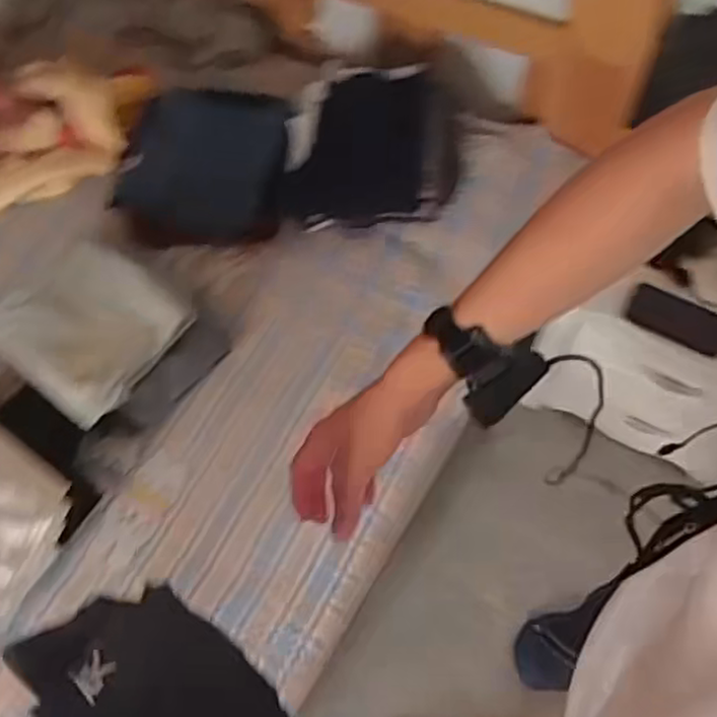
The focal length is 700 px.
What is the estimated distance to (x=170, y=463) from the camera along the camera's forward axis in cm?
110.2

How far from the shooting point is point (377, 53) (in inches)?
53.26

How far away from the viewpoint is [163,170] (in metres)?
1.43

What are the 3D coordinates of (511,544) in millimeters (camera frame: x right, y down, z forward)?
(294, 360, 1391)

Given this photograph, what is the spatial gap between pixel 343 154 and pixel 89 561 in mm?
905

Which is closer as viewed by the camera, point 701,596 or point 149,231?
point 701,596

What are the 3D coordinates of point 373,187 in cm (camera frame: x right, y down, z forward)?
(3.0, -36.7, 150.1)

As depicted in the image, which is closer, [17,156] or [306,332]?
[306,332]

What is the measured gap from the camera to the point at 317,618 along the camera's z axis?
3.212 ft

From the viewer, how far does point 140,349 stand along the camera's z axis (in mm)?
1090

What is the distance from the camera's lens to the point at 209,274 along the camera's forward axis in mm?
1277

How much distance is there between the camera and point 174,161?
1435 mm

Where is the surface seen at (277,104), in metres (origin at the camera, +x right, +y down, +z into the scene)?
(-0.163, -0.502, 1.372)

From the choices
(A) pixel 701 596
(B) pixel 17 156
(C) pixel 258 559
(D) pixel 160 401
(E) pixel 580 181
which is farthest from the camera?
(B) pixel 17 156

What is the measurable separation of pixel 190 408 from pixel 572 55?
91.5 centimetres

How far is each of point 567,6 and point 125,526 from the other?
42.84 inches

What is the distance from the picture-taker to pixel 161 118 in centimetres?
137.9

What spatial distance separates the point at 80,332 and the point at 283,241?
387mm

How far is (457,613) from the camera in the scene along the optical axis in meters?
1.36

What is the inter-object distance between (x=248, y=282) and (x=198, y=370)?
18.3 centimetres

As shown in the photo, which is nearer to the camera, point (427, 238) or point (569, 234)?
point (569, 234)

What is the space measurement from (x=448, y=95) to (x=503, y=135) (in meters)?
0.13

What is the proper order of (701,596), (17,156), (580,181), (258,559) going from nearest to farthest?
1. (701,596)
2. (580,181)
3. (258,559)
4. (17,156)
